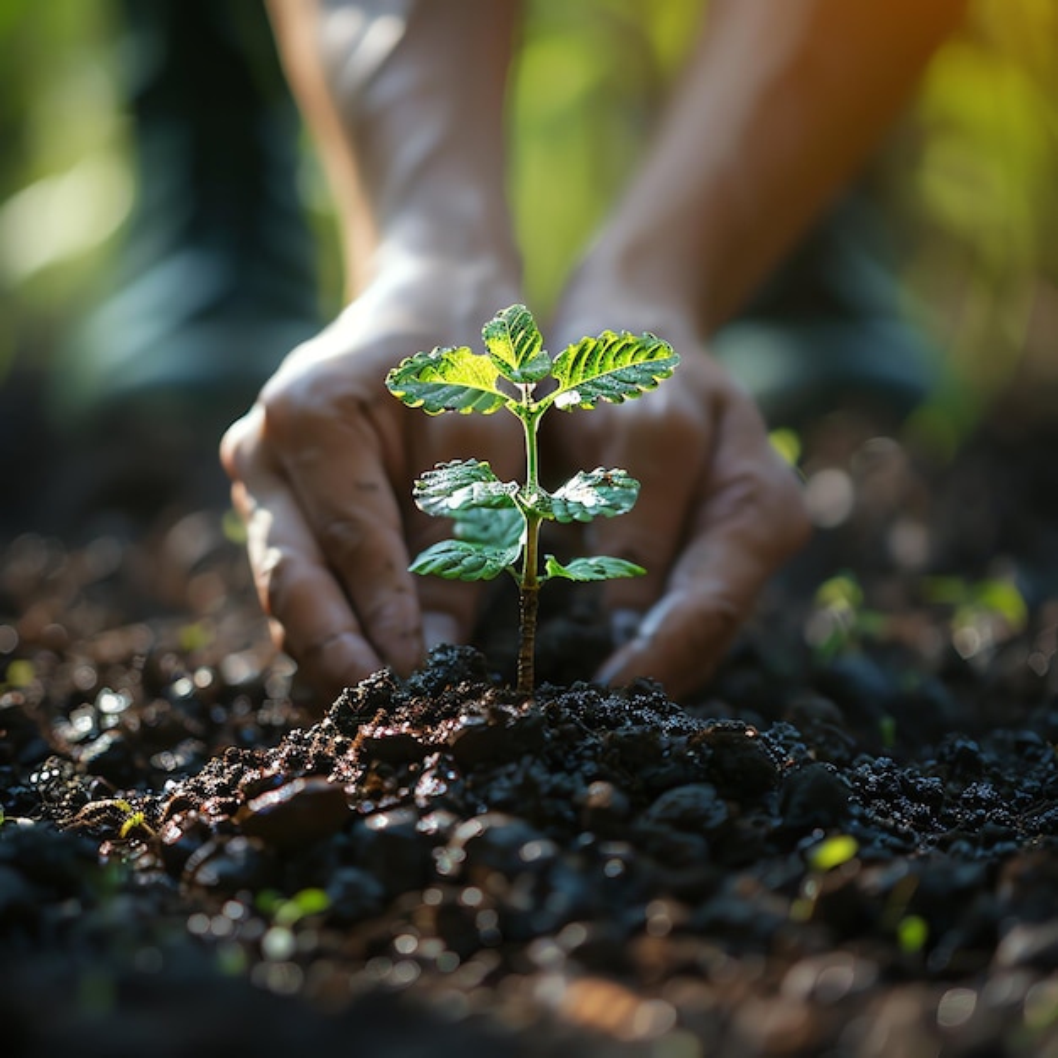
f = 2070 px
Depth reading at the green leaf located at (610, 369)?
=> 73.9 cm
Tell me the distance from the viewpoint to the small sprout in soil.
=> 72.8 cm
Say which is more distant from the camera: the surface at (377, 2) or the surface at (616, 807).
=> the surface at (377, 2)
What distance is the plant stem located at (528, 556) from the camera at?
=> 75.0 cm
the depth at the surface at (41, 864)?
=> 67.4 cm
Work out how far the surface at (577, 511) is from the camera's viewpoint.
=> 71.7 cm
distance the plant stem located at (528, 556) and the small sprout in soil located at (524, 504)
=> 2.9 cm
